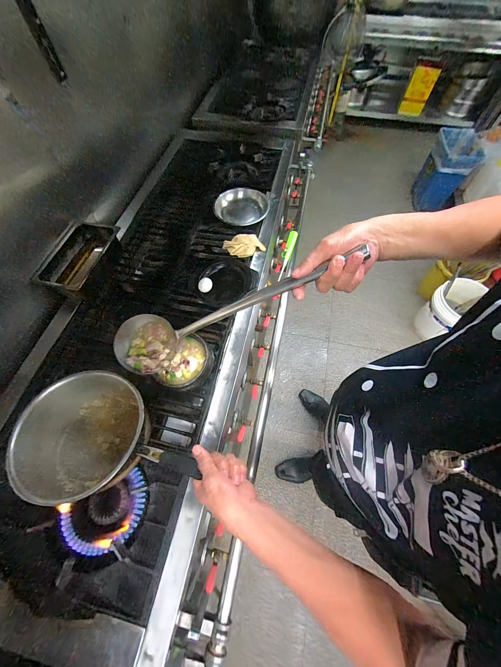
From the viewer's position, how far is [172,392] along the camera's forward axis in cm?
64.6

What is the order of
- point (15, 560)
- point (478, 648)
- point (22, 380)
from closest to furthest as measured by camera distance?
point (478, 648) < point (15, 560) < point (22, 380)

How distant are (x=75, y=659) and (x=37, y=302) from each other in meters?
0.866

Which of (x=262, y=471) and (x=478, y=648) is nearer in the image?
(x=478, y=648)

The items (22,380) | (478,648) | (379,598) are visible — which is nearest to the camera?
(478,648)

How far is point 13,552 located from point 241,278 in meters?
0.849

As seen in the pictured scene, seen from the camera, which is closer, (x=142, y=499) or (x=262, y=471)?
(x=142, y=499)

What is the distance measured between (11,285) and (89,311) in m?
0.218

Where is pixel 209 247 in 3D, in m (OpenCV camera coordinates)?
(-0.151, -0.316, 0.898)

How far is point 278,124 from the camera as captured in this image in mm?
1220

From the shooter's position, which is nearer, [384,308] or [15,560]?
[15,560]

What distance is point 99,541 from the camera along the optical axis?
1.751ft

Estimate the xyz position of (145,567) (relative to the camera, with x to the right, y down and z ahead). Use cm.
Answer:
(-21.7, 48.6, 50.5)

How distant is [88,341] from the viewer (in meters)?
0.894

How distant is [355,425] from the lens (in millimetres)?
347

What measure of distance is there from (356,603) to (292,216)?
1.293 metres

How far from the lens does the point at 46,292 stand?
80.6cm

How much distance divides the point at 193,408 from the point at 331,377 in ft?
3.339

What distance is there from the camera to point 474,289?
4.563 ft

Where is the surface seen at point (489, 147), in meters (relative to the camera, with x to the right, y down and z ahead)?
(1.827, -1.425, 1.864)

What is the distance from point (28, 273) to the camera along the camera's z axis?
0.795 metres

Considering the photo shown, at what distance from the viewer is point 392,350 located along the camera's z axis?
4.848 feet

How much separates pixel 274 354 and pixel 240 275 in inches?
32.07
